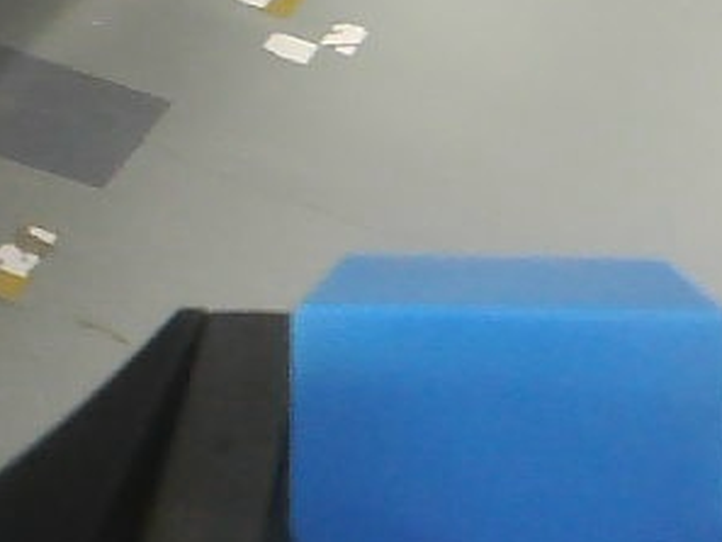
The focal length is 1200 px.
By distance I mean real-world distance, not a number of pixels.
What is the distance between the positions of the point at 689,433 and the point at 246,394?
0.124ft

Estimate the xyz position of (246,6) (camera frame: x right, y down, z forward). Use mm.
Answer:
(-160, -368, 1664)

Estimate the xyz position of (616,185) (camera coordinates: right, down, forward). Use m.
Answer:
(0.316, -0.105, 1.476)

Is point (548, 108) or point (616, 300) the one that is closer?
point (616, 300)

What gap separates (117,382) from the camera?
109mm

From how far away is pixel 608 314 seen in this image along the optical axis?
99 millimetres

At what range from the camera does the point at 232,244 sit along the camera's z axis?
137.8cm

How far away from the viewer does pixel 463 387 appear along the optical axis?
0.332 ft

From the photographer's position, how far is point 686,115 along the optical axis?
157.2 cm

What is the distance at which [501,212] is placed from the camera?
1433mm

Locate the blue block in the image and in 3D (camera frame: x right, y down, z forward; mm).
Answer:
[516, 521], at (13, 21, 104)

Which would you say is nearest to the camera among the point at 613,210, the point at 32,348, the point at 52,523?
the point at 52,523

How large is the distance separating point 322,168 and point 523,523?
4.497ft

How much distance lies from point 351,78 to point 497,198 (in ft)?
0.89

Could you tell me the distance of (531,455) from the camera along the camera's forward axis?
4.02 inches

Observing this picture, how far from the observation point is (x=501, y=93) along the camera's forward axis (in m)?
1.57

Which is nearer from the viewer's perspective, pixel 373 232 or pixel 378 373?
pixel 378 373
